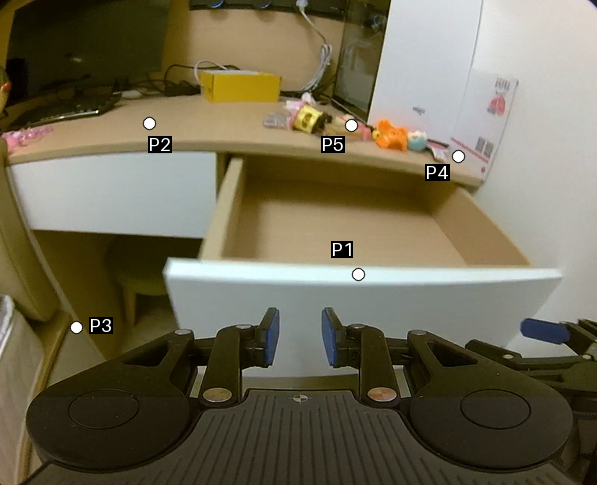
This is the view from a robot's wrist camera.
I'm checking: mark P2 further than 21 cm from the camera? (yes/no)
Yes

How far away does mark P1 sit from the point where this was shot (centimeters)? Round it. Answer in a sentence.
The range from the camera to mark P1 is 19 cm.

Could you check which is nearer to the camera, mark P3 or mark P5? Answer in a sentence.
Of mark P3 and mark P5, the one in front from the camera's view is mark P5.

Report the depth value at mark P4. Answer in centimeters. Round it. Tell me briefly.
The scene depth at mark P4 is 47 cm.

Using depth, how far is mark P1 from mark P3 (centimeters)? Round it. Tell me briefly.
From mark P1 to mark P3 it is 93 cm.

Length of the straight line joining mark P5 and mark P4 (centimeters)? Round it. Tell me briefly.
From mark P5 to mark P4 it is 24 cm.

